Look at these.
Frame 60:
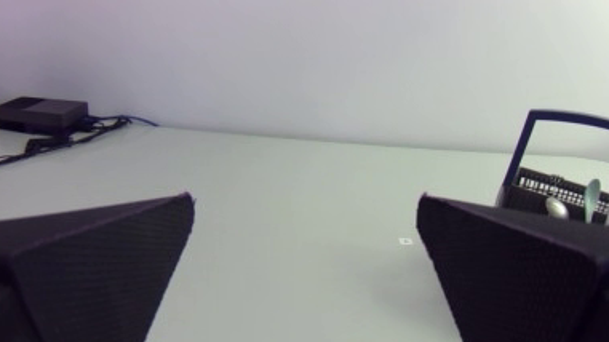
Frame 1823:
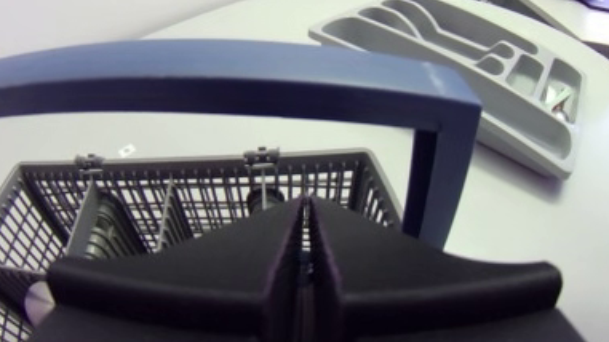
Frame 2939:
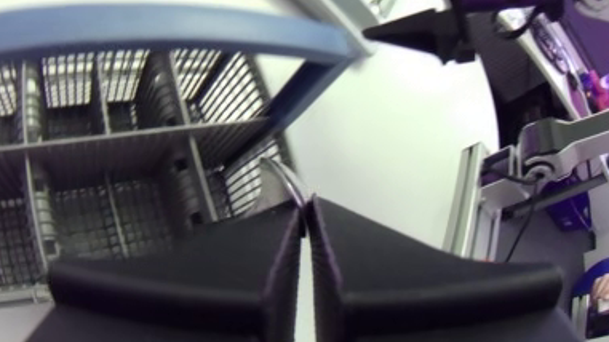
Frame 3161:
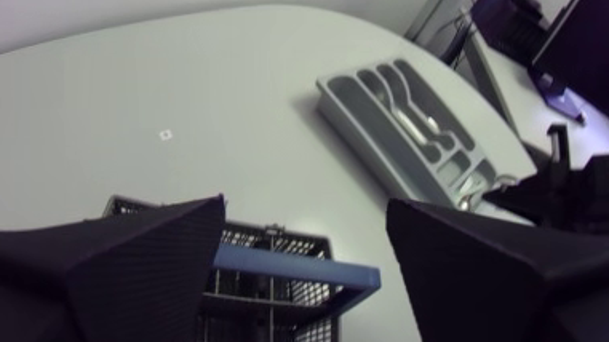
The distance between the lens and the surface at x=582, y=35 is 921 mm.
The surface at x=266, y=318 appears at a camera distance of 311 mm.
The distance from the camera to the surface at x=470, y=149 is 709 mm.
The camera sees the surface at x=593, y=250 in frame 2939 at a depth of 2771 mm.
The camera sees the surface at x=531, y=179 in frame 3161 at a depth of 314 mm.
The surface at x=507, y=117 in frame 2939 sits 2033 mm from the camera.
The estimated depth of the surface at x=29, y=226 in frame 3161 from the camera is 343 mm.
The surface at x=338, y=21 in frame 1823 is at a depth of 462 mm.
